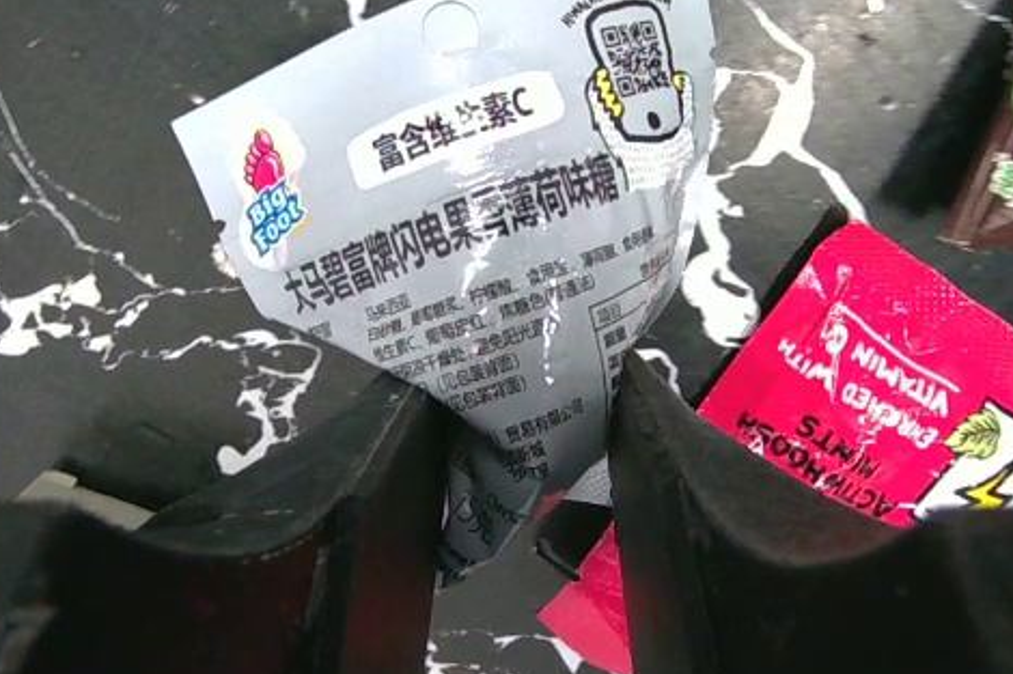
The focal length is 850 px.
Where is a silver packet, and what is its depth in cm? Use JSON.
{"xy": [479, 222], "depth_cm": 11.4}
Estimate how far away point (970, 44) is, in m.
0.142
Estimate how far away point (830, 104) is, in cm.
14.5
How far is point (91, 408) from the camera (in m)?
0.165
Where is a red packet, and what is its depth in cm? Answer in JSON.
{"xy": [899, 408], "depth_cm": 15.6}
